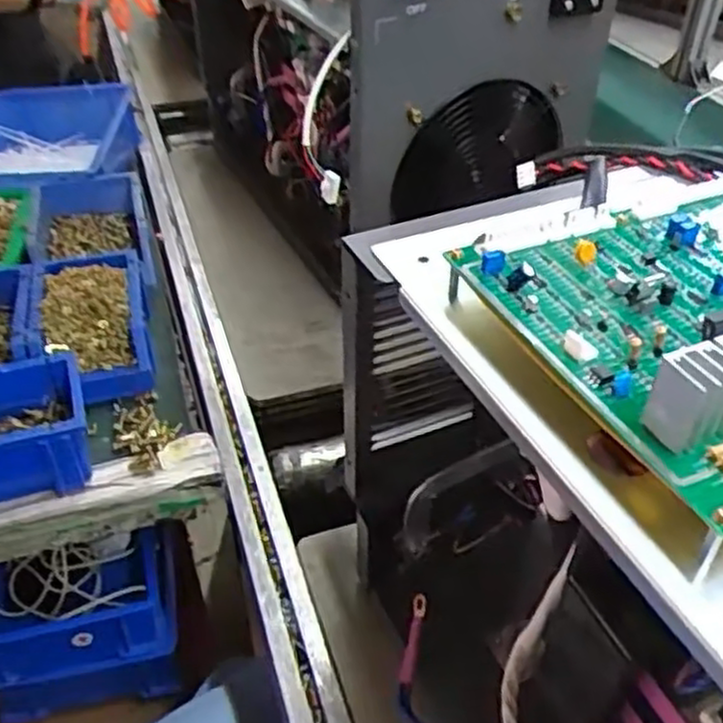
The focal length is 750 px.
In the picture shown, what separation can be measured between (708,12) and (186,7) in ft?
3.209

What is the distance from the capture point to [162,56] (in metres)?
1.478

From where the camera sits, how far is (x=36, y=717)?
2.642 feet

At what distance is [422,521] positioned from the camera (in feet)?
1.777

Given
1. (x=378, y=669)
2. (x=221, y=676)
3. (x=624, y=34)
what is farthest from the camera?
(x=624, y=34)

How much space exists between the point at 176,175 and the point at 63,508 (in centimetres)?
66.2

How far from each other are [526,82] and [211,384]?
0.429 m

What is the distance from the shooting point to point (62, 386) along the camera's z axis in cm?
63.7

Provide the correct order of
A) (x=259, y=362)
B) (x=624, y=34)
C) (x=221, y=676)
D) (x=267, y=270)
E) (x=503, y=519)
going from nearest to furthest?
(x=503, y=519) < (x=221, y=676) < (x=259, y=362) < (x=267, y=270) < (x=624, y=34)

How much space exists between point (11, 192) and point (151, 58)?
728 millimetres

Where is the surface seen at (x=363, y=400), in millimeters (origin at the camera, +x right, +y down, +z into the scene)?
(2, 25, 491)

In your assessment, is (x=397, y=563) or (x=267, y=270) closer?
(x=397, y=563)

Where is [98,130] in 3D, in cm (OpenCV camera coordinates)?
(-39.2, -34.3, 111.7)

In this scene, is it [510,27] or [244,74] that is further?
[244,74]

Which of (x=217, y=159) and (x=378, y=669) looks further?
(x=217, y=159)

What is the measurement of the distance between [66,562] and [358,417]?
0.484 meters

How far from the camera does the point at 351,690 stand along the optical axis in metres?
0.518

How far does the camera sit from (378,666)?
1.736 ft

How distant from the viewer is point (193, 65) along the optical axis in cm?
148.5

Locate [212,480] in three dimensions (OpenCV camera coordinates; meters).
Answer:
(-0.124, 0.099, 0.623)

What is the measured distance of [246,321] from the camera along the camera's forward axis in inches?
33.57

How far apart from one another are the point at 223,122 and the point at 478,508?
829mm

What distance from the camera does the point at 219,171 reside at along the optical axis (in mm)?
1138
